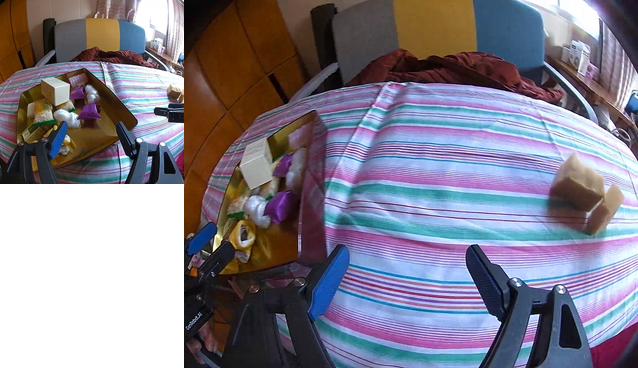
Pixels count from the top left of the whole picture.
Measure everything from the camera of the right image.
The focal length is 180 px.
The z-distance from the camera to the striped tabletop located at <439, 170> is 21.8 centimetres.
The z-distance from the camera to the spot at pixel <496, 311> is 6.1 centimetres.
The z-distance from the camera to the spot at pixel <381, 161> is 23.7 centimetres.
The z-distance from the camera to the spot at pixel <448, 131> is 25.2 centimetres.
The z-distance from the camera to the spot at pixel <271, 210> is 18.6 centimetres.
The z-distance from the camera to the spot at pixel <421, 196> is 20.2 centimetres.
